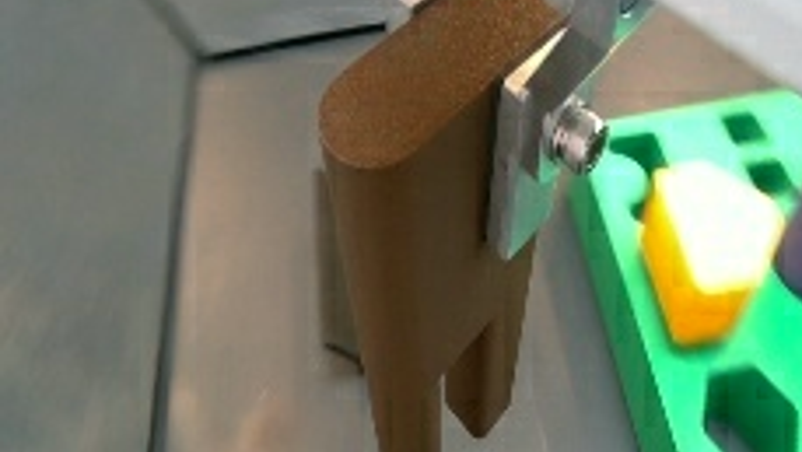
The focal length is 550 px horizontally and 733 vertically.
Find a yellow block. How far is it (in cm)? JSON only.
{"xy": [709, 240], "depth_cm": 28.5}
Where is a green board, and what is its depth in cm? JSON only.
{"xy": [751, 450], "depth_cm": 33.2}
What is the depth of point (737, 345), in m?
0.32
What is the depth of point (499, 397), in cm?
23.3
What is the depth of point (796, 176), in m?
0.37
